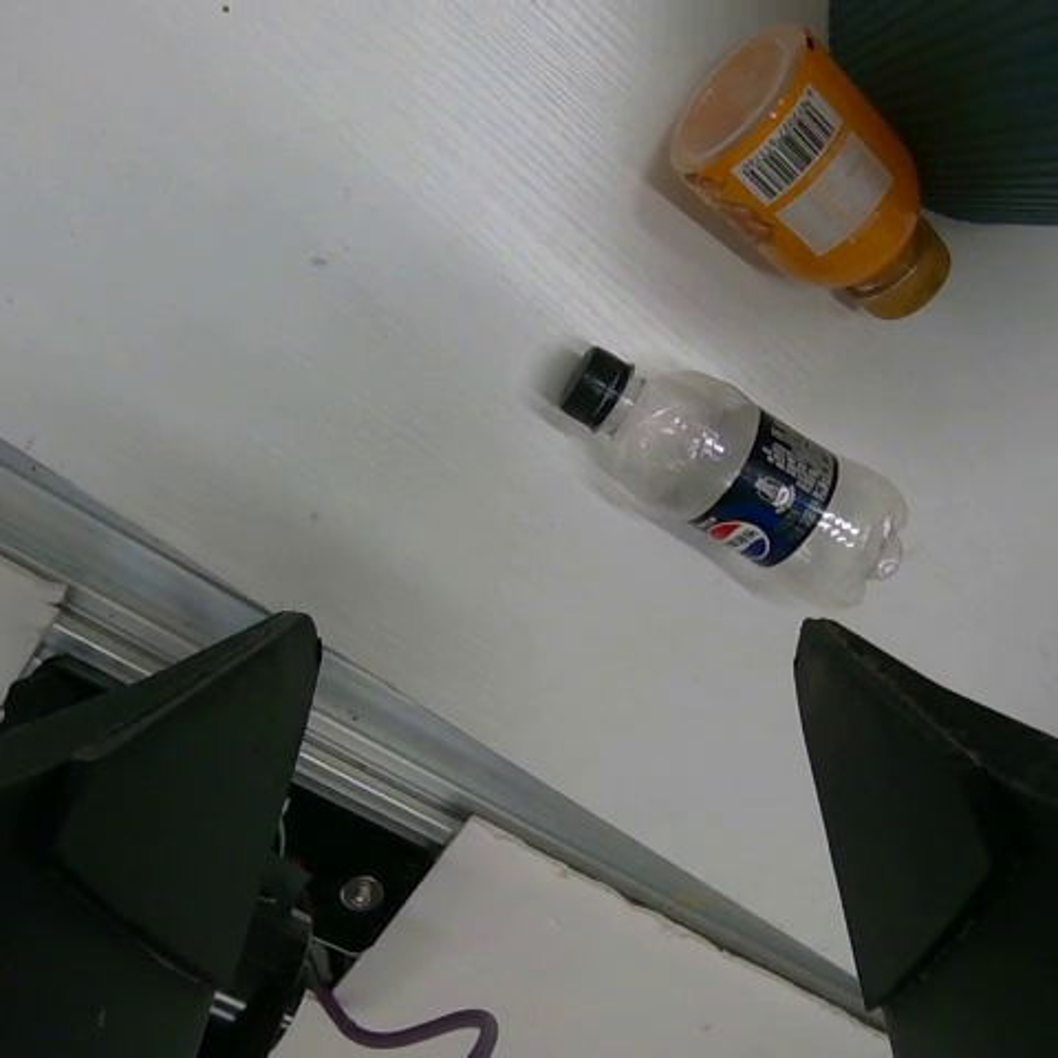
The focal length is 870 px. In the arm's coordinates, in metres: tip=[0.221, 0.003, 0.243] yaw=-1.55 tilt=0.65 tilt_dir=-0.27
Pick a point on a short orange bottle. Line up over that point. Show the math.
Short orange bottle: at (810, 177)
Going straight down, the gripper lands at: (460, 433)
Error right in the picture ≈ 0.119 m
Error up in the picture ≈ 0.097 m
Picture right, in the arm's axes = (cos(yaw), sin(yaw)) = (cos(-1.55), sin(-1.55)) = (0.021, -1.000)
Picture up, in the arm's axes = (-sin(yaw), cos(yaw)) = (1.000, 0.021)
Move = error right × picture right + error up × picture up = 0.119 × (0.021, -1.000) + 0.097 × (1.000, 0.021) = (0.099, -0.117) m
Goal = tip + move = (0.221, 0.003) + (0.099, -0.117) = (0.320, -0.114) m
Length of the move = √(0.099² + (-0.117)²) = 0.153 m
Lined up before the move (within 0.02 m)? 0.153 ≥ 0.02, so no
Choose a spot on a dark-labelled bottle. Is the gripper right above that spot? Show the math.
Dark-labelled bottle: at (743, 474)
Going straight down, the gripper lands at: (460, 433)
Error right in the picture ≈ 0.106 m
Error up in the picture ≈ -0.011 m
Picture right, in the arm's axes = (cos(yaw), sin(yaw)) = (cos(-1.55), sin(-1.55)) = (0.021, -1.000)
Picture up, in the arm's axes = (-sin(yaw), cos(yaw)) = (1.000, 0.021)
Move = error right × picture right + error up × picture up = 0.106 × (0.021, -1.000) + (-0.011) × (1.000, 0.021) = (-0.009, -0.106) m
Goal = tip + move = (0.221, 0.003) + (-0.009, -0.106) = (0.212, -0.103) m
Length of the move = √((-0.009)² + (-0.106)²) = 0.106 m
Lined up (within 0.02 m)? 0.106 ≥ 0.02, so no
